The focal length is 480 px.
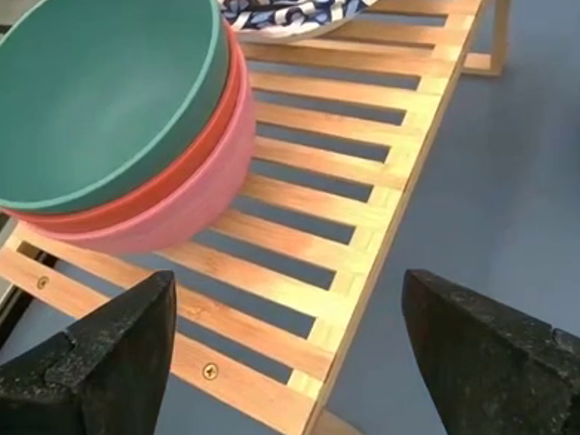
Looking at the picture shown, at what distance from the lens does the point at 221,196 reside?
238 millimetres

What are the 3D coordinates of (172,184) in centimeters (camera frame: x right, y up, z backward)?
(-5.2, 1.4, -20.7)

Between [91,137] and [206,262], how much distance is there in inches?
3.97

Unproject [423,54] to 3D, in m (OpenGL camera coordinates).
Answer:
(0.083, 0.103, -0.309)

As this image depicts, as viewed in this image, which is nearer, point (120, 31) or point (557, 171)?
point (120, 31)

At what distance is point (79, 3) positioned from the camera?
25.3cm

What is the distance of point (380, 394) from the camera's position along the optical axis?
0.388m

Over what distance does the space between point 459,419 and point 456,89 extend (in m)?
0.471

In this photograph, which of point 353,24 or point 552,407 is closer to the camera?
point 552,407

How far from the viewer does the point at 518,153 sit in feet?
1.488

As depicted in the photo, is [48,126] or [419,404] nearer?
[48,126]

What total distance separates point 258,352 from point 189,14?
0.585 ft

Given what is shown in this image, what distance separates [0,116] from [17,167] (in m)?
0.030

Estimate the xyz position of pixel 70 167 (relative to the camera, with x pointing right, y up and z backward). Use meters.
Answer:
(-0.126, 0.029, -0.263)

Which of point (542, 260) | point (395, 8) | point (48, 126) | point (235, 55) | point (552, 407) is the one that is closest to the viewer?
point (552, 407)

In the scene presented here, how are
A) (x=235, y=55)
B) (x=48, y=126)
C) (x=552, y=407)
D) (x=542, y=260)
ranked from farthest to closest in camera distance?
(x=542, y=260) > (x=48, y=126) > (x=235, y=55) > (x=552, y=407)

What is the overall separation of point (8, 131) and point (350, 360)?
307mm

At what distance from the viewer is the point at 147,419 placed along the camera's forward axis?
8.3 cm

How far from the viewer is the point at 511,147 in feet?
1.502

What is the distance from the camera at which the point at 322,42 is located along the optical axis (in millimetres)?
350

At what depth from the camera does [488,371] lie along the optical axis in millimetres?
78

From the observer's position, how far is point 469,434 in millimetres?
84

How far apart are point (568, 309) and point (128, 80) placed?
357mm
